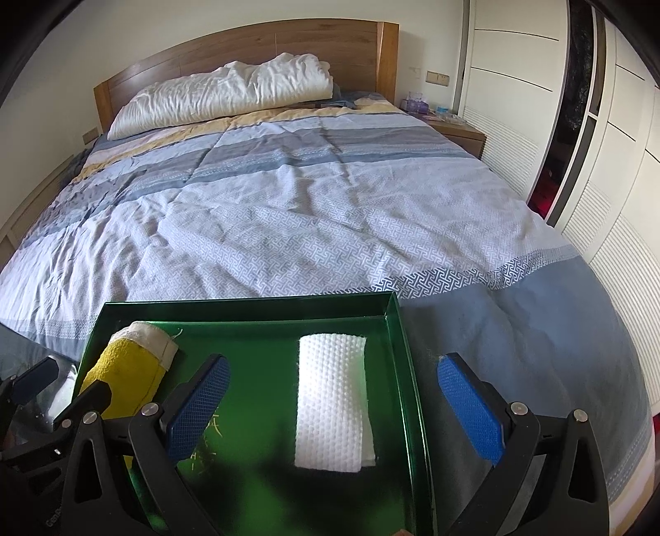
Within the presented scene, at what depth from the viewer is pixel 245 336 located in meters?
0.206

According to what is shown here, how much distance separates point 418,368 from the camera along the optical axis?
7.03 inches

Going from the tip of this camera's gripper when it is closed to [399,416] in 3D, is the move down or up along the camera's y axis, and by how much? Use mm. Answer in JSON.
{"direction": "down", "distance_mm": 62}

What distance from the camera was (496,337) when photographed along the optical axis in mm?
192

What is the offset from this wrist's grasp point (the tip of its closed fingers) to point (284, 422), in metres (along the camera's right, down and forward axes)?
(-0.036, 0.065, 0.033)

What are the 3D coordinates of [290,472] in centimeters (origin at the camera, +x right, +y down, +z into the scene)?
(-2.9, 13.0, 13.8)

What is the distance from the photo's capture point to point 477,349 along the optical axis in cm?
18.6

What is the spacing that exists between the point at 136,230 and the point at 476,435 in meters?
0.468

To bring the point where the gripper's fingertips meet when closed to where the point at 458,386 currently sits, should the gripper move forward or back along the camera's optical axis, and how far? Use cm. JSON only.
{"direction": "back", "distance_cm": 4.0}

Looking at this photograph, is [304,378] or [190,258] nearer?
[304,378]

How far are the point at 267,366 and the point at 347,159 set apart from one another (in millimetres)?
405

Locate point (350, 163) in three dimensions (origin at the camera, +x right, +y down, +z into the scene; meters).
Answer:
(0.032, -0.220, 0.437)

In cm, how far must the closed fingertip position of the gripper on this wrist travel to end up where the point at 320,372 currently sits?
4.8

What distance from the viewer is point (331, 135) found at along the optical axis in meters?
0.569

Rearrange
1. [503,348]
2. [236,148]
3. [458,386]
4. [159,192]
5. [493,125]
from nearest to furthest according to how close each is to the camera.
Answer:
[458,386] < [503,348] < [159,192] < [236,148] < [493,125]

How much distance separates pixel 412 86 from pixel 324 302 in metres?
1.636

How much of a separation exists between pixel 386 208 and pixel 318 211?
0.301ft

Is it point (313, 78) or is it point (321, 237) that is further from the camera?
point (313, 78)

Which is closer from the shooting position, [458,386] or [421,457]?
[458,386]

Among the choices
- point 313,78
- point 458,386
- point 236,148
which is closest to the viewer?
point 458,386

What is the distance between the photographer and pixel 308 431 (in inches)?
5.71

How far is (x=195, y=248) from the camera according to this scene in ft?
0.920

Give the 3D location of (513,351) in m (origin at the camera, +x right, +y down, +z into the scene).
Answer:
(0.163, 0.062, 0.183)

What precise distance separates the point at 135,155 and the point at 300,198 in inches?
34.68

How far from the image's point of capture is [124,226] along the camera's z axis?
33.0 centimetres

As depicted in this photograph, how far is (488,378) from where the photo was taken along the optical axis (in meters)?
0.169

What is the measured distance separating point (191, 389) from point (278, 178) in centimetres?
38.3
